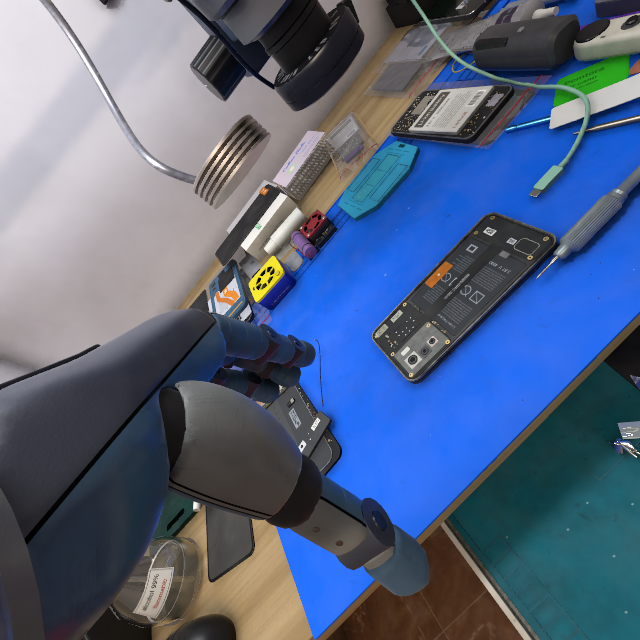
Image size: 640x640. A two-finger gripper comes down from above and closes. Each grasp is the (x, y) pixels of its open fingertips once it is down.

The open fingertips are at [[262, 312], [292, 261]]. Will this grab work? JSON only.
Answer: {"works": true}

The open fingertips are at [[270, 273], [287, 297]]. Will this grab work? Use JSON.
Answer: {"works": true}

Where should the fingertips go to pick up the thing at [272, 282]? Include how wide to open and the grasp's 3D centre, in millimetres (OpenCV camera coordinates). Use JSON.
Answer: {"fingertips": [[258, 305], [295, 265]], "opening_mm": 83, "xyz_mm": [-64, -51, 523]}

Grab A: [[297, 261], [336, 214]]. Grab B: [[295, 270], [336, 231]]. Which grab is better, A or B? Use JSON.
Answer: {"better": "A", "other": "slips"}

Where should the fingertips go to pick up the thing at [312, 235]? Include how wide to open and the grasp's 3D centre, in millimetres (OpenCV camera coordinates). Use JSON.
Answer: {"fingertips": [[296, 257], [336, 215]], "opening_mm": 83, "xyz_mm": [-5, -121, 516]}

